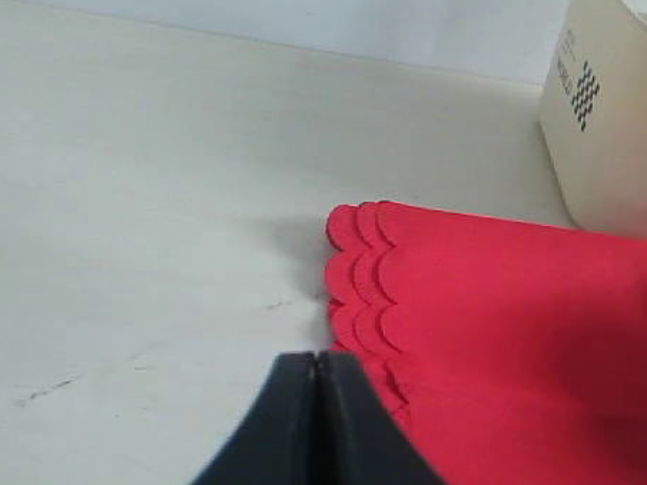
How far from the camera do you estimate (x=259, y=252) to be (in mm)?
408

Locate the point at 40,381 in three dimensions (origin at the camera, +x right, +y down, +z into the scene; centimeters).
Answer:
(-12.6, 6.1, 31.6)

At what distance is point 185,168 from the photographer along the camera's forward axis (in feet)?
1.531

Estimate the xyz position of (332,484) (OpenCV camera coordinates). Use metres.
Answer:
(0.001, 0.030, 0.088)

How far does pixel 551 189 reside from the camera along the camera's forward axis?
51.1cm

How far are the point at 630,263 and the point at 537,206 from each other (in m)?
0.093

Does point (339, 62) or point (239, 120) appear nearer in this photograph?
point (239, 120)

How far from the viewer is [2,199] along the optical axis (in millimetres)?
411

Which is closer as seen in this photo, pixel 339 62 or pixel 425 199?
pixel 425 199

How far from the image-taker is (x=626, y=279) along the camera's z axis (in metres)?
0.400

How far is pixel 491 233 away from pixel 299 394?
1.096ft

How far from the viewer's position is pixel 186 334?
0.351 meters

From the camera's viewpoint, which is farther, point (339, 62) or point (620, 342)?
point (339, 62)

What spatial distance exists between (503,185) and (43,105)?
13.15 inches

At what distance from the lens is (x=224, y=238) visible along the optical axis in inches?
16.31

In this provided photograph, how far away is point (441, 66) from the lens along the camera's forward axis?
65.7 centimetres

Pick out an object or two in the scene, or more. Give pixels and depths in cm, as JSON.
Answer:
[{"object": "red cloth", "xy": [547, 335], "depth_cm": 36.6}, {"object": "pale table", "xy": [75, 190], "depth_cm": 42.9}]

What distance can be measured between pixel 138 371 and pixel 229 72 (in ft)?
1.085
